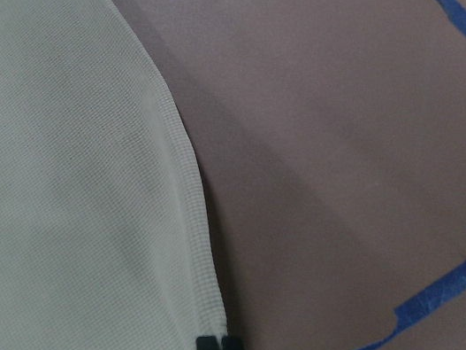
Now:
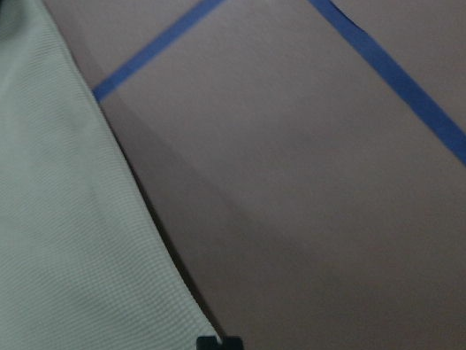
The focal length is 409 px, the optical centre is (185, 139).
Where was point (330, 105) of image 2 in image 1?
out of view
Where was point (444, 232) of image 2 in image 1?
out of view
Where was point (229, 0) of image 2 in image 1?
out of view
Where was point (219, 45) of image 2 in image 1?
out of view
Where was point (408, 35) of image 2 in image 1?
out of view
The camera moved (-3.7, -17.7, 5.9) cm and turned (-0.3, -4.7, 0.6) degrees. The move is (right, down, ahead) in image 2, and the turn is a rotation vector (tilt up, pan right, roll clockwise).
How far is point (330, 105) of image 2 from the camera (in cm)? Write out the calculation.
Same point in image 1: out of view, so can't triangulate
Estimated depth ~ 20.9 cm
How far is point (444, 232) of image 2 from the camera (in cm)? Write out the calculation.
Same point in image 1: out of view, so can't triangulate
Estimated depth ~ 18.3 cm
